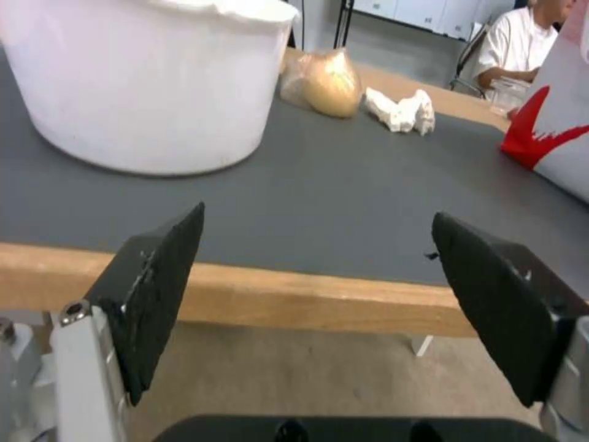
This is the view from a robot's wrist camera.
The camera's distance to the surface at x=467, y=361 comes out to 1239 mm.
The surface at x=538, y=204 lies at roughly 343 mm from the camera.
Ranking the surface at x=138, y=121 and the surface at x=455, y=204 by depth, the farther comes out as the surface at x=455, y=204.
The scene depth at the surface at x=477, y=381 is 1175 mm.
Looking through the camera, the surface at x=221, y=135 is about 224 mm away.
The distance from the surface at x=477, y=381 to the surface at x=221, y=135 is 1345 mm.
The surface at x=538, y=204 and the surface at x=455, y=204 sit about 133 mm from each other.
